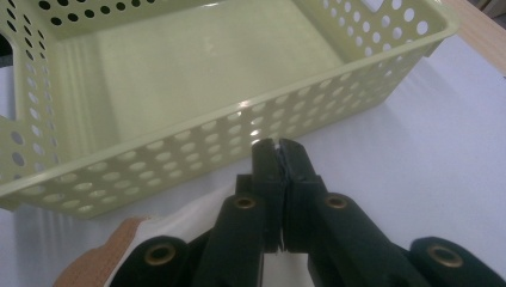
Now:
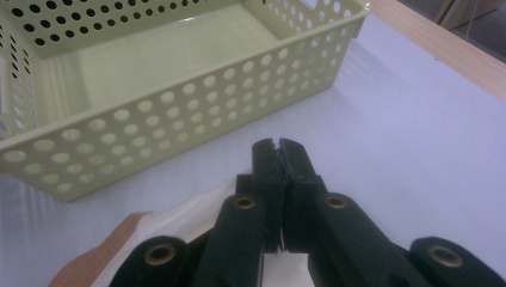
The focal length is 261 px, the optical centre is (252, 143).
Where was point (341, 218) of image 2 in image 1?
on the gripper
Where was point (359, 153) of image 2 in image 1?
[410, 190]
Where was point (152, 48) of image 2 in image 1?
[180, 36]
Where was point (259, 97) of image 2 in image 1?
[305, 118]
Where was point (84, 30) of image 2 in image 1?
[105, 10]
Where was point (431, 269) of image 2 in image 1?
on the gripper
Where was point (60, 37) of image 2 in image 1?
[78, 17]
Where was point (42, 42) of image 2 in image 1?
[59, 22]
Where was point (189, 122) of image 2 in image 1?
[225, 145]
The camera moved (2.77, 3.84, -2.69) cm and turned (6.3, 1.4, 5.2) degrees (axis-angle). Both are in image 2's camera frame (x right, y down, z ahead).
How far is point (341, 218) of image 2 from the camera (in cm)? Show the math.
In image 1: it moves with the camera, so can't triangulate
Estimated depth: about 6.4 cm
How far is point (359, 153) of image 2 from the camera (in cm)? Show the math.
In image 1: (410, 190)
Lens distortion: small
Corrected for the turn = (410, 190) rotated by (-6.3, -1.4, -5.2) degrees = (410, 205)
Disparity in y = 205 - 153 = 52 px
Pixels from centre = 205 - 143 = 62 px
Depth = (focal length * move down - pixels from centre * move ahead) / disparity = (261 * 3.84 - 62 * (-2.69)) / 52 = (1002.24 - (-166.78)) / 52 = 1169.02 / 52 = 22.5 cm
